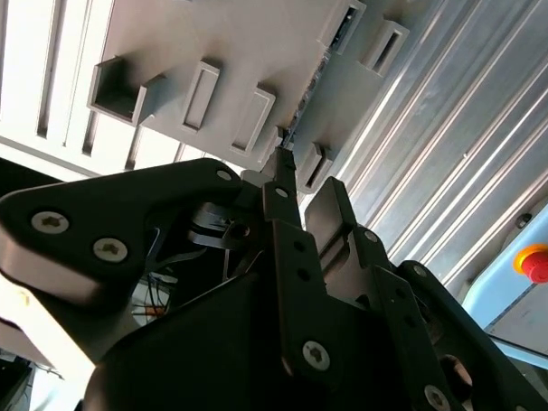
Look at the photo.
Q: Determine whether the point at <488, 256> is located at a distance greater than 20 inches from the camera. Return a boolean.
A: false
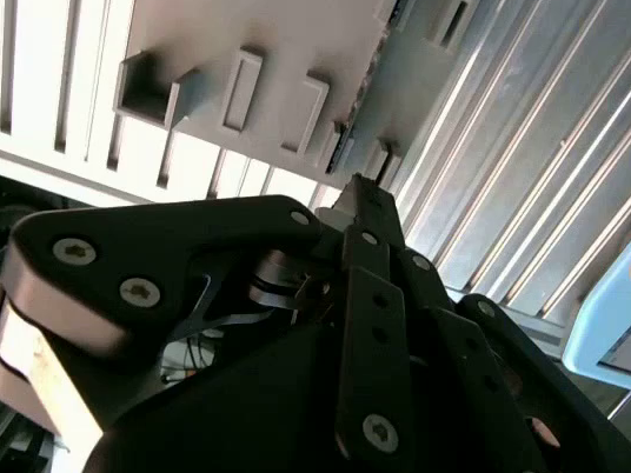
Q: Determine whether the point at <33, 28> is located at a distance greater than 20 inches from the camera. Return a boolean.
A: false
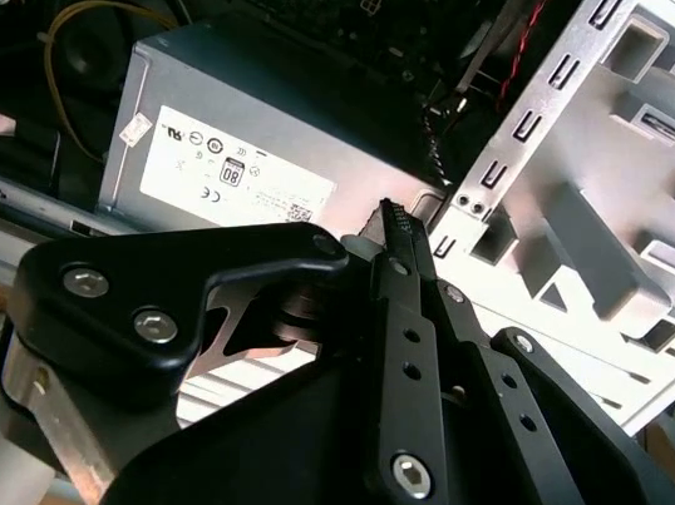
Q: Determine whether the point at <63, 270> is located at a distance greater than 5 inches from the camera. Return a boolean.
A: false
